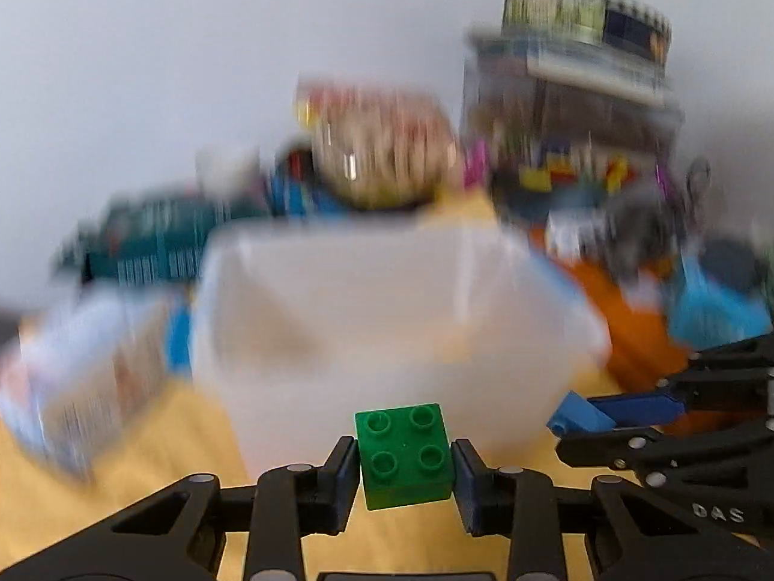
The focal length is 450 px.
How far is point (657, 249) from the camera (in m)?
0.469
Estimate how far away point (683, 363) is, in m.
0.385
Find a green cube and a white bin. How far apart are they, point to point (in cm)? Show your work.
Green cube: at (403, 446), depth ≈ 14.4 cm
White bin: at (319, 324), depth ≈ 41.7 cm
Difference across the image ≈ 9.6 cm
Depth difference = 41.7 − 14.4 = 27.3 cm
Total distance = √(difference across the image² + depth difference²) = √(9.6² + 27.3²) = 28.9 cm
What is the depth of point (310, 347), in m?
0.429
